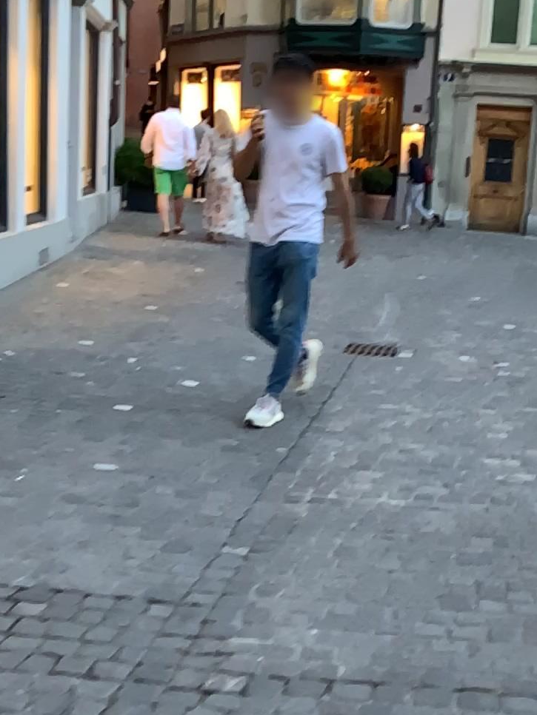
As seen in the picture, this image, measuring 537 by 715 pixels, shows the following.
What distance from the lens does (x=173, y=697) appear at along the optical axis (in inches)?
112

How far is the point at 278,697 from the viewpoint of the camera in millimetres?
2849

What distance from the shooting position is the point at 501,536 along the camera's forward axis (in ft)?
13.3

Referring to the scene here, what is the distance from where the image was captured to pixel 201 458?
4930 mm

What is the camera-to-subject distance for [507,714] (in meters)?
2.75

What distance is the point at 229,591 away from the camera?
353cm

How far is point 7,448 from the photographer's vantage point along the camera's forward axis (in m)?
4.87

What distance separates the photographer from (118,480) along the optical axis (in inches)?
180
